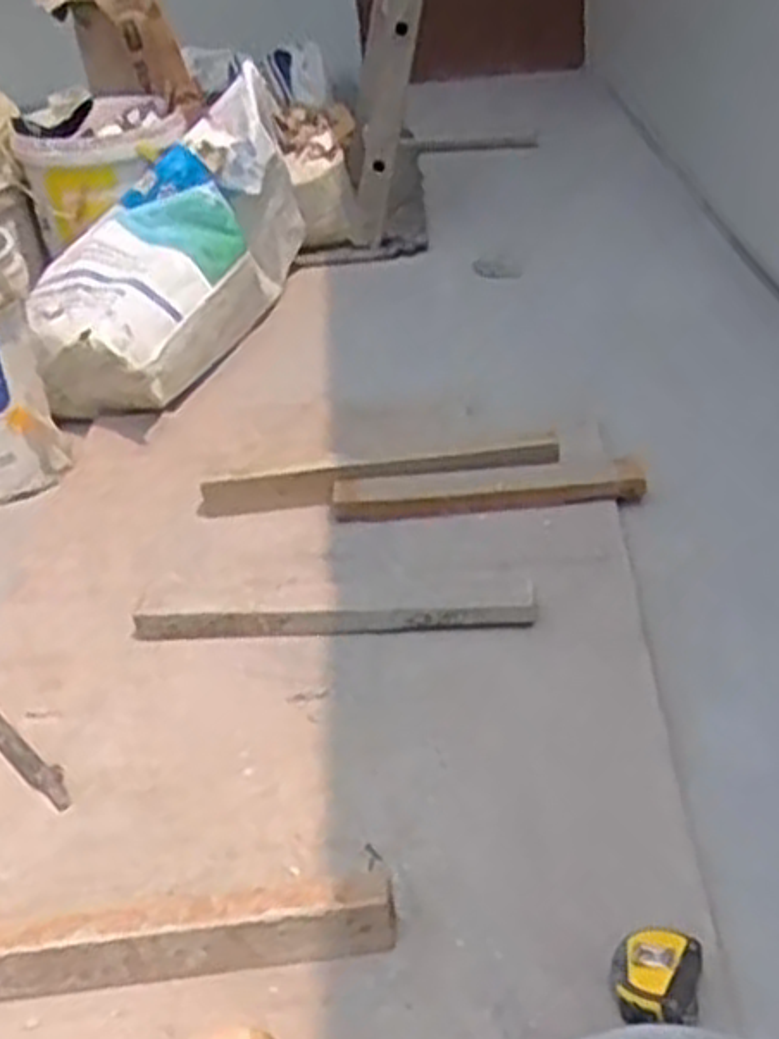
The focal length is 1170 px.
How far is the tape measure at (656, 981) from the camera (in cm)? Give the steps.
Endpoints: (656, 927), (656, 1023)
True span ≈ 7.8 cm
Span in pixels = 1023 − 927 = 96 px
Depth = focal length × true span ÷ span in pixels = 1170 × 7.8 ÷ 96 = 95.1 cm
